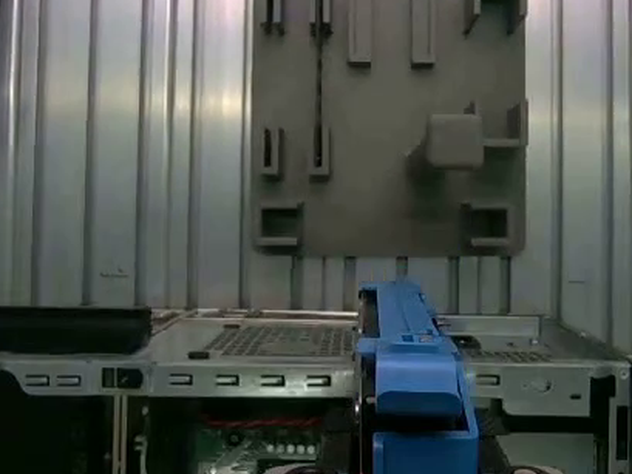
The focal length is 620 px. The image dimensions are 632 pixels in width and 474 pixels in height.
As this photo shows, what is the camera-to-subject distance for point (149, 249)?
0.483 metres

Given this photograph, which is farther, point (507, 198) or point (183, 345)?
point (507, 198)

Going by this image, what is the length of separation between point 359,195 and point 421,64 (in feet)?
0.358

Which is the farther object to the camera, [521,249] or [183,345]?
[521,249]

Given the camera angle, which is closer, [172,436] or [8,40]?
[172,436]

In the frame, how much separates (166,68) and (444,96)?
0.215 meters

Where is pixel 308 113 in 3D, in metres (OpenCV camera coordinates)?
(-0.005, -0.094, 0.463)

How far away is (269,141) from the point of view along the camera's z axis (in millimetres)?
449

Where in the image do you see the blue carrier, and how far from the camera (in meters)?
(411, 365), 0.135 meters

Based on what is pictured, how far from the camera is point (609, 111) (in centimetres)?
45.9

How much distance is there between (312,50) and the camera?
1.514 feet

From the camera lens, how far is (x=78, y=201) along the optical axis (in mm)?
485

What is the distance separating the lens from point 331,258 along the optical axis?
1.551 ft

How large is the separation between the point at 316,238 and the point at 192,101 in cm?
14.3

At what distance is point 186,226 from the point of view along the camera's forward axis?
48.0 centimetres

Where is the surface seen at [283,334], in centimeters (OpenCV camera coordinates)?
(-1.9, 6.0, 38.5)

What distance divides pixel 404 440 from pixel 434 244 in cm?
34.4

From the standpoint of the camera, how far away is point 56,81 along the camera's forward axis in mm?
483
